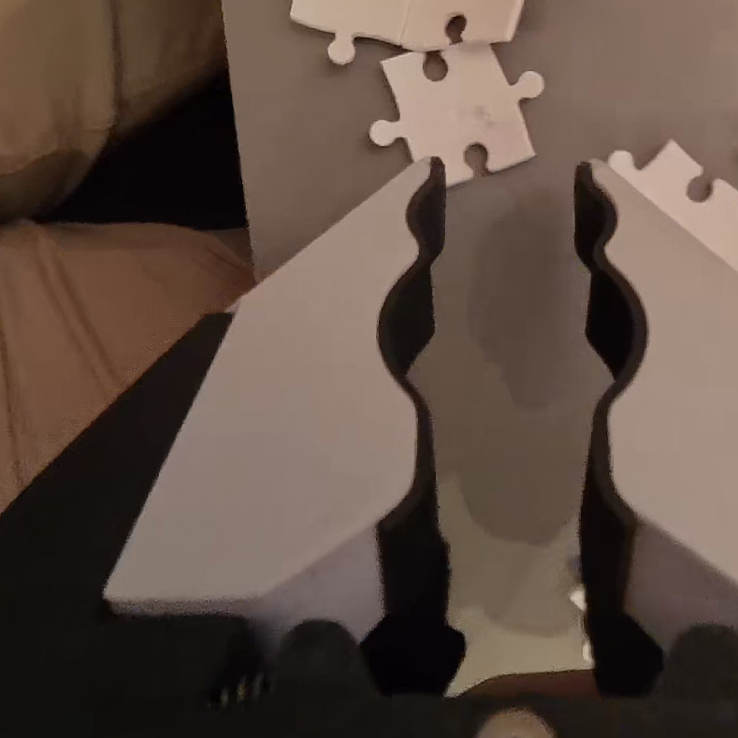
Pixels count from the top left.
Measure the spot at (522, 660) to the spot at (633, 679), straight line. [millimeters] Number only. 25
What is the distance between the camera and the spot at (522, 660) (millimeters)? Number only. 184
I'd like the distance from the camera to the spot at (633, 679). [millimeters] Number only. 174
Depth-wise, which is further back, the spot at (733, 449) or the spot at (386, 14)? spot at (386, 14)
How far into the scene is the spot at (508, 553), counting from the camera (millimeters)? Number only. 179
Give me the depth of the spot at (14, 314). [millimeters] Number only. 272
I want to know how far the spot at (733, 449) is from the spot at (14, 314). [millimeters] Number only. 249
